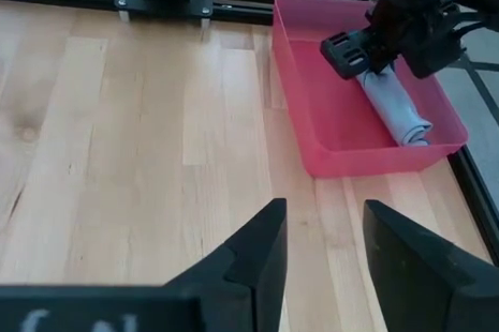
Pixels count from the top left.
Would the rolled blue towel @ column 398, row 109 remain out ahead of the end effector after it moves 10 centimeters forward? Yep.
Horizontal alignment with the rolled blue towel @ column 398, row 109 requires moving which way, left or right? right
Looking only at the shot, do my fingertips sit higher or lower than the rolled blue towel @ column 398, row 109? Lower.
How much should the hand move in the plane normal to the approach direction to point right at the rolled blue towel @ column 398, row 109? Right by 12.7 centimeters / down by 3.4 centimeters.
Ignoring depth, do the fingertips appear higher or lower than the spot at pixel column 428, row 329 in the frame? Higher.
